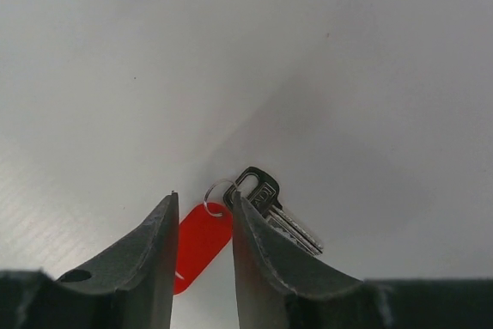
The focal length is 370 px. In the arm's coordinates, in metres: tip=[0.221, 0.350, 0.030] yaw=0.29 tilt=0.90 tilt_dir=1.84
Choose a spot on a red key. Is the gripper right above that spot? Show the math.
Red key: at (200, 244)
Spot straight below the gripper: (203, 199)
Offset right in the image: about -0.001 m
Offset up in the image: about -0.021 m
Image right, in the arm's axes = (cos(yaw), sin(yaw)) = (cos(0.29), sin(0.29)) = (0.958, 0.286)
Image up, in the arm's axes = (-sin(yaw), cos(yaw)) = (-0.286, 0.958)
Move = offset right * image right + offset up * image up = -0.001 * (0.958, 0.286) + (-0.021) * (-0.286, 0.958) = (0.005, -0.020) m
Goal = tip + move = (0.221, 0.350) + (0.005, -0.020) = (0.226, 0.330) m
Distance to move = sqrt(0.005^2 + (-0.020)^2) = 0.021 m
Lined up (within 0.02 m)? 0.021 >= 0.02, so no
